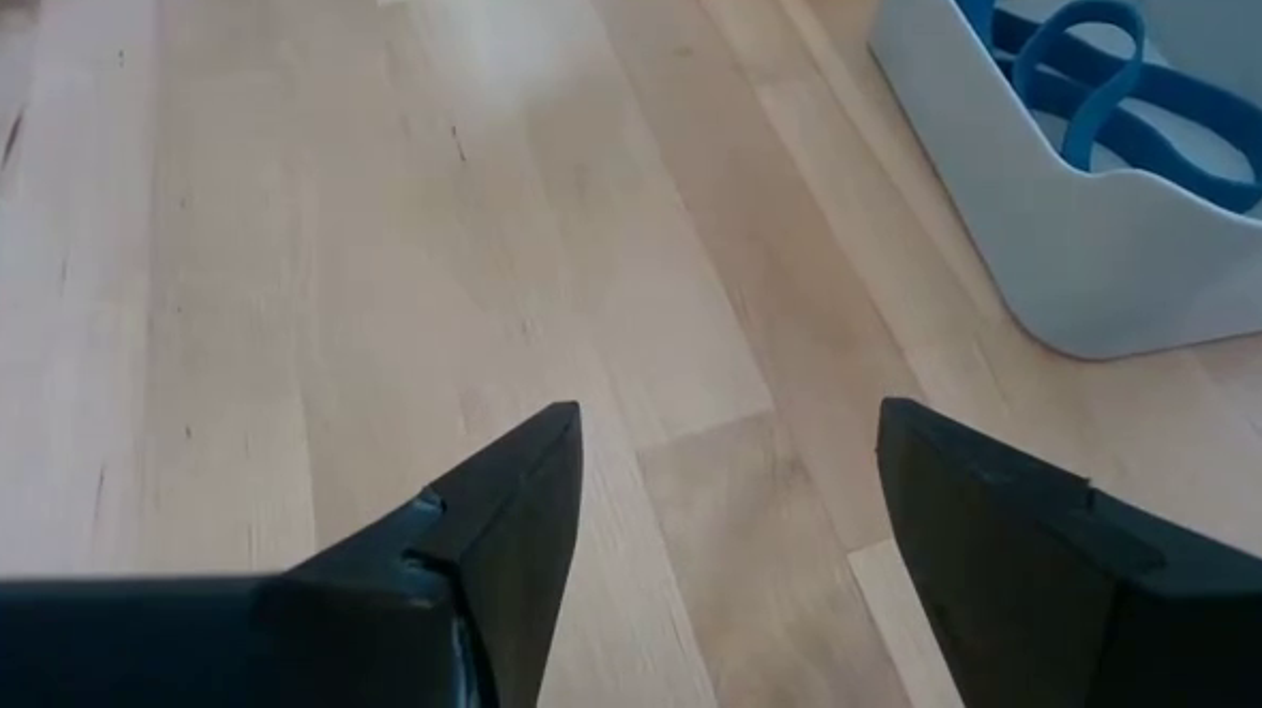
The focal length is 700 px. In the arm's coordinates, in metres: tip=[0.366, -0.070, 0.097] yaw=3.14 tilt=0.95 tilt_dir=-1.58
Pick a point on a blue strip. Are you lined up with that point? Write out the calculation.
Blue strip: pixel (1072, 86)
Going straight down, the gripper lands at: (689, 588)
Offset right in the picture ≈ 0.157 m
Offset up in the picture ≈ 0.186 m
Picture right, in the arm's axes = (cos(yaw), sin(yaw)) = (cos(3.14), sin(3.14)) = (-1.000, 0.002)
Picture up, in the arm's axes = (-sin(yaw), cos(yaw)) = (-0.002, -1.000)
Move = offset right × picture right + offset up × picture up = 0.157 × (-1.000, 0.002) + 0.186 × (-0.002, -1.000) = (-0.157, -0.186) m
Target = tip + move = (0.366, -0.070) + (-0.157, -0.186) = (0.209, -0.256) m
Length of the move = √((-0.157)² + (-0.186)²) = 0.243 m
Lined up (within 0.02 m)? 0.243 ≥ 0.02, so no
